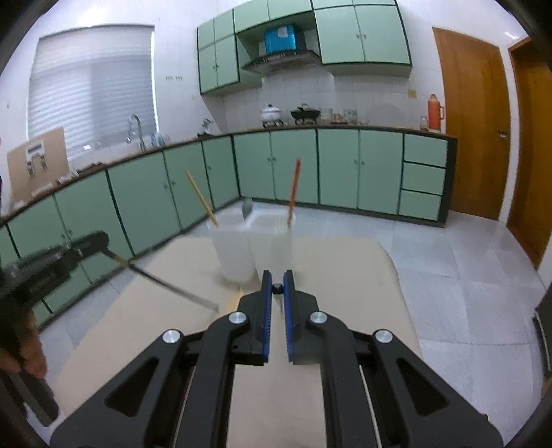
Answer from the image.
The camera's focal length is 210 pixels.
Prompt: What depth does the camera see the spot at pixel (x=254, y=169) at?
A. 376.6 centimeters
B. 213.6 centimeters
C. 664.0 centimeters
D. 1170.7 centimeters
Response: B

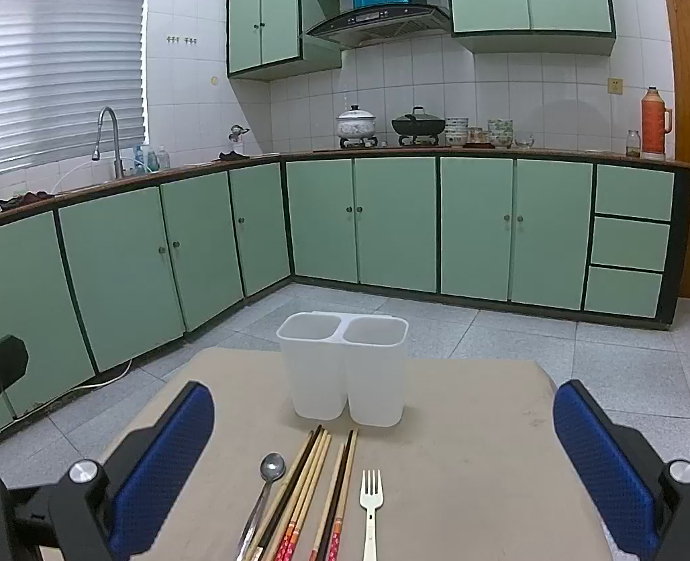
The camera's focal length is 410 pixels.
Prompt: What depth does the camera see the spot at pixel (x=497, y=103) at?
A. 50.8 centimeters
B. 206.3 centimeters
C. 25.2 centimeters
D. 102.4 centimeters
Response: B

